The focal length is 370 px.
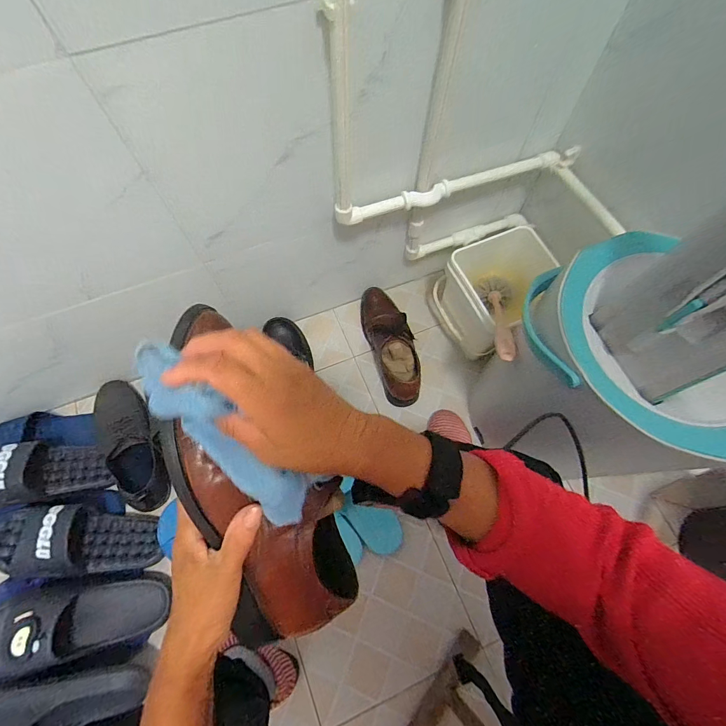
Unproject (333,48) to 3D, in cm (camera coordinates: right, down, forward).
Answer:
(-3.1, -33.4, 39.6)

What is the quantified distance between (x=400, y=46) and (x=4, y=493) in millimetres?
893

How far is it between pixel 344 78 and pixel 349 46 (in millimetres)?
30

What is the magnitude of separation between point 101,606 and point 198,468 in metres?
0.60

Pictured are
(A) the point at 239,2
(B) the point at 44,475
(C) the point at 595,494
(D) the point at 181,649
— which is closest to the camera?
(D) the point at 181,649

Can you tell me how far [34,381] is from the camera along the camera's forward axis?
0.73 metres

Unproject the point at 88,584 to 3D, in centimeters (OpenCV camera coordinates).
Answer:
(-46.6, 37.5, 63.1)

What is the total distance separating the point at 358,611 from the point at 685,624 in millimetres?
599

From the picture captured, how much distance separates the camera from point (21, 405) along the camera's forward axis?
0.74 m

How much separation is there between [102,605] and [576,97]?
3.921 feet

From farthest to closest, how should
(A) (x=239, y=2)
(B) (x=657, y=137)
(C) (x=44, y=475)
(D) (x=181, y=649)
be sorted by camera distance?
1. (C) (x=44, y=475)
2. (B) (x=657, y=137)
3. (A) (x=239, y=2)
4. (D) (x=181, y=649)

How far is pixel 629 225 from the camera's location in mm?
591

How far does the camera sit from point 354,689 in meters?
0.65

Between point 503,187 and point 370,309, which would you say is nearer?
point 503,187

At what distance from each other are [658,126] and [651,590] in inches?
25.04

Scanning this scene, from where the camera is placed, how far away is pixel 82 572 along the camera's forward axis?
2.063ft

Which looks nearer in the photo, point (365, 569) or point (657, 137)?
point (657, 137)

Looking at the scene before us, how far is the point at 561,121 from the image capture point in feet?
2.24

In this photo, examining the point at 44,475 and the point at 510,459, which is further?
the point at 44,475

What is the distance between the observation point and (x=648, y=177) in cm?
54.9

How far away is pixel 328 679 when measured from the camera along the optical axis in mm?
651

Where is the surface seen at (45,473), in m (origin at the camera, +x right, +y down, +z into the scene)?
(-0.582, 0.202, 0.682)

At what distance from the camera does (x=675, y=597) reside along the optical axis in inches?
8.71
